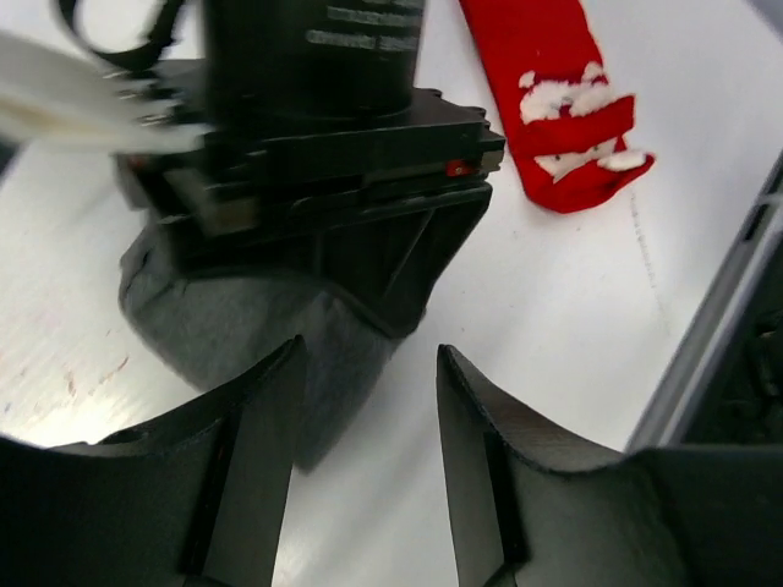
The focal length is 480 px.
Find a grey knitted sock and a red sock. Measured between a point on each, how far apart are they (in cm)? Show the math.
Grey knitted sock: at (211, 329), depth ≈ 19.7 cm
Red sock: at (567, 122), depth ≈ 26.3 cm
Gap in the image plane ≈ 20.4 cm
Depth gap = 26.3 - 19.7 = 6.6 cm
Straight-line distance = sqrt(gap in the image plane^2 + depth gap^2) = sqrt(20.4^2 + 6.6^2) = 21.4 cm
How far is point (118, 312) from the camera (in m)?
0.195
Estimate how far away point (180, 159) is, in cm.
9.8
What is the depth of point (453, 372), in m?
0.118
